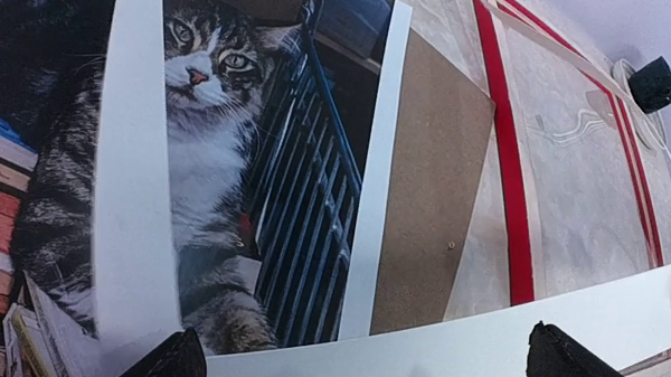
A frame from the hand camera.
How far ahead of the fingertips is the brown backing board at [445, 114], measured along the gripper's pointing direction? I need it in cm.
20.7 cm along the approach axis.

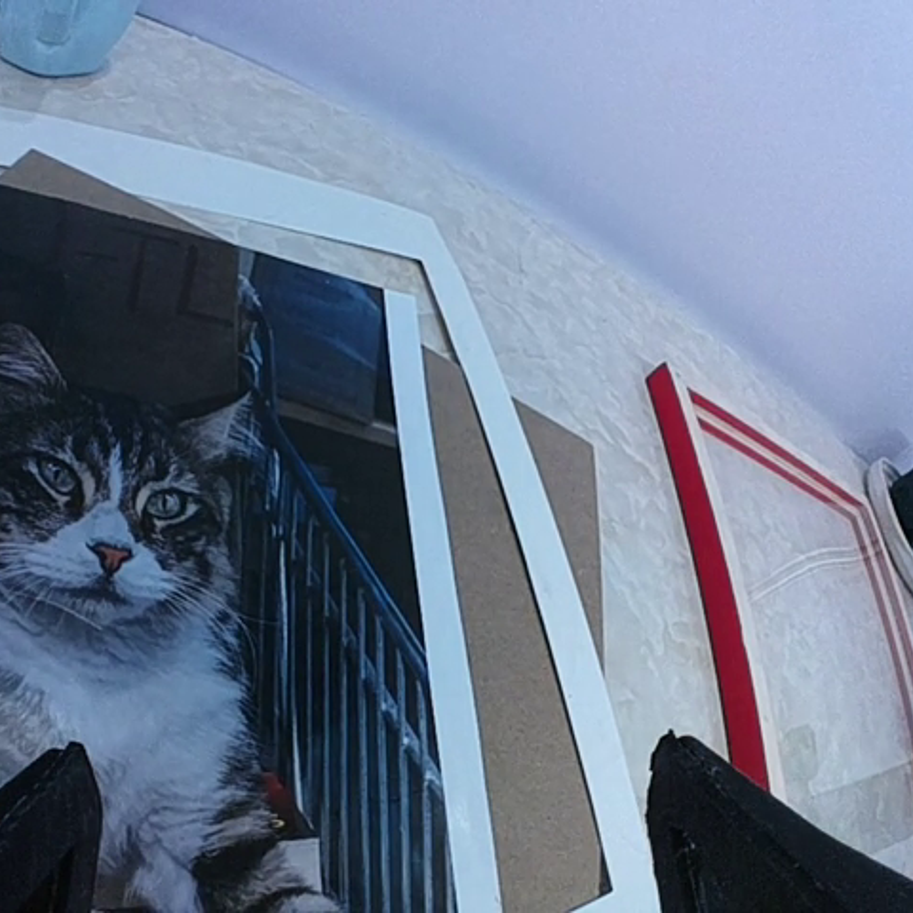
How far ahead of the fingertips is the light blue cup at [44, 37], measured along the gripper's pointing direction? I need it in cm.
26.0 cm along the approach axis.

